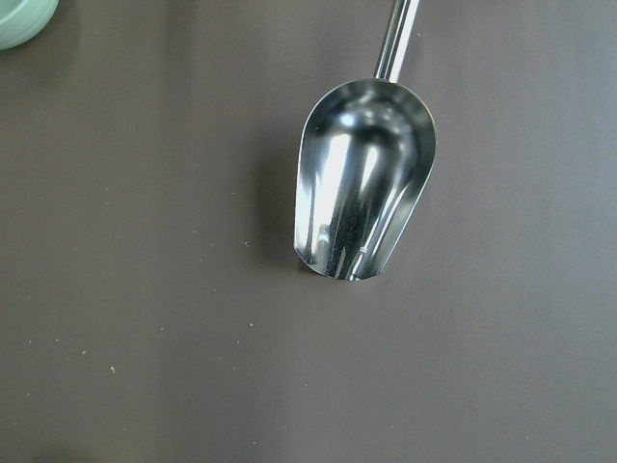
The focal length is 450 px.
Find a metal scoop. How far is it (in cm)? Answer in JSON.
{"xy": [367, 149], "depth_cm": 33.7}
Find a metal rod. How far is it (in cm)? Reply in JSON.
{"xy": [401, 23], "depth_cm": 32.2}
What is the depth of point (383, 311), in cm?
34.2
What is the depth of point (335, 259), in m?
0.336
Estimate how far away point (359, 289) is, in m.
0.345
